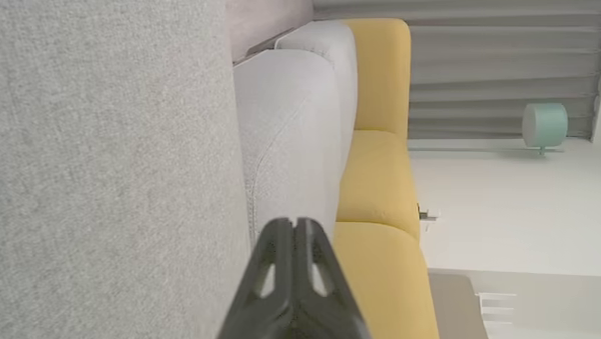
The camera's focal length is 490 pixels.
When you look at this picture and think about how far things are from the camera, which would you say is nearer, the point at (10, 13) or the point at (472, 94)? Answer in JSON.
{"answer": "point at (10, 13)"}

What's the camera depth reading for the point at (575, 313)? [centimeters] Answer in JSON.
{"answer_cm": 205}

How far into the scene is the point at (458, 140), counting from the camera? [centimeters] Answer in JSON.
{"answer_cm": 389}

At what distance from the camera does the point at (525, 280) appear? [centimeters] Answer in JSON.
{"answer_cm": 203}

Estimate the camera's range to the point at (415, 323). [centimeters] Answer in JSON.
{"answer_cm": 127}

What's the z-distance of the point at (92, 93) from the camera? [centimeters] Answer in JSON.
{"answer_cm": 20}

How long would a straight line from the point at (415, 323) to the point at (92, 93) be? [centimeters] Answer in JSON.
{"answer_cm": 122}

